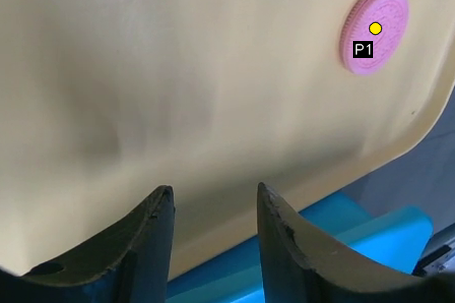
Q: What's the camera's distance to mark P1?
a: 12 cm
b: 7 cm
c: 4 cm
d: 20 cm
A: d
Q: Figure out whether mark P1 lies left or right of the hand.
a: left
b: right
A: b
